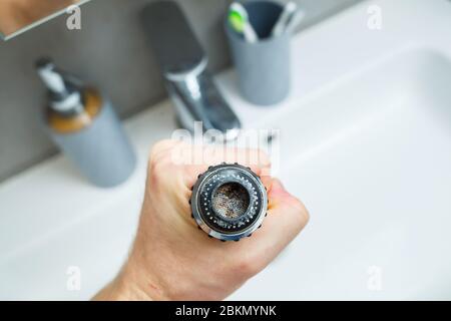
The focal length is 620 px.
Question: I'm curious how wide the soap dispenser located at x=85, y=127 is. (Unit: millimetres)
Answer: Around 70 millimetres, I'd say.

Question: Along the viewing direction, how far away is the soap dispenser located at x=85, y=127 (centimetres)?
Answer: I'd say 65.1 centimetres.

